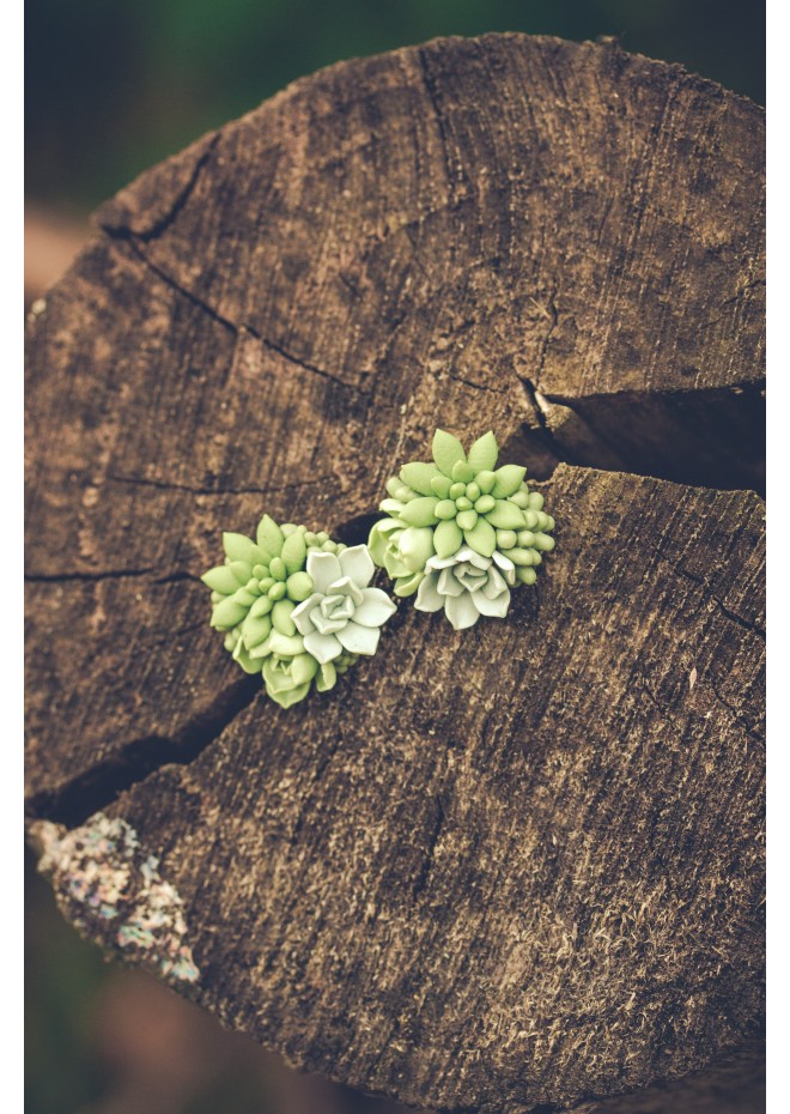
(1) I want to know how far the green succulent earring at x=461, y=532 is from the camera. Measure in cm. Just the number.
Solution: 11.8
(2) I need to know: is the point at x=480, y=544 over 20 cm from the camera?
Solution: No.
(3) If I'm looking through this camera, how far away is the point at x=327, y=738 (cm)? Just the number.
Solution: 12.3
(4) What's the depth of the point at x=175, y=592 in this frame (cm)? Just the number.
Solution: 12.8
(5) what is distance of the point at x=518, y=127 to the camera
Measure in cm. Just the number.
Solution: 12.1
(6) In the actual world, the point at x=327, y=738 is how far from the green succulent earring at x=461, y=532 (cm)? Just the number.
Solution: 3.1
